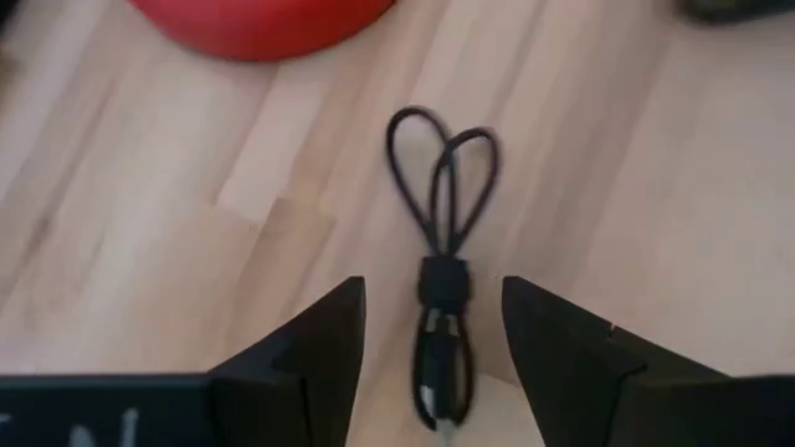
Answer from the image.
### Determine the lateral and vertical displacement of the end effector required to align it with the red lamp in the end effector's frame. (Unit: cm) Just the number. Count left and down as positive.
6.9, -7.5

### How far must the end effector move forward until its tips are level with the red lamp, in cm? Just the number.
7.7

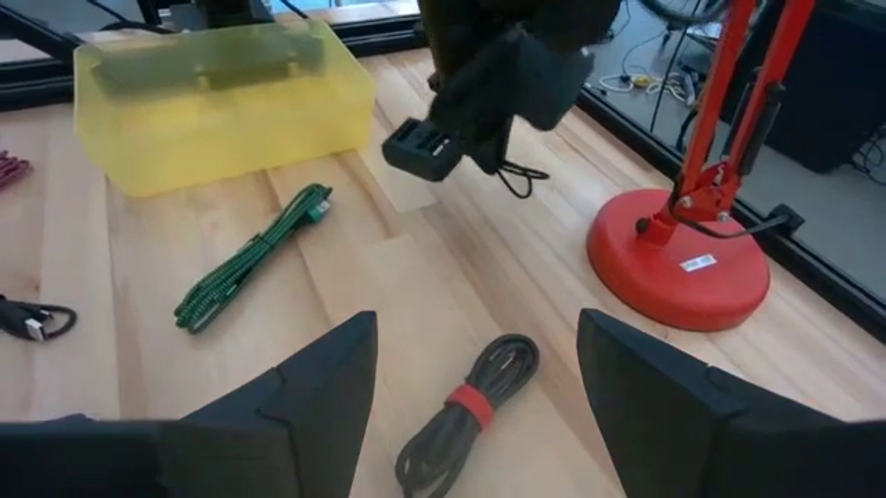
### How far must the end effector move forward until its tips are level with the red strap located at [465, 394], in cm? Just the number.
12.8

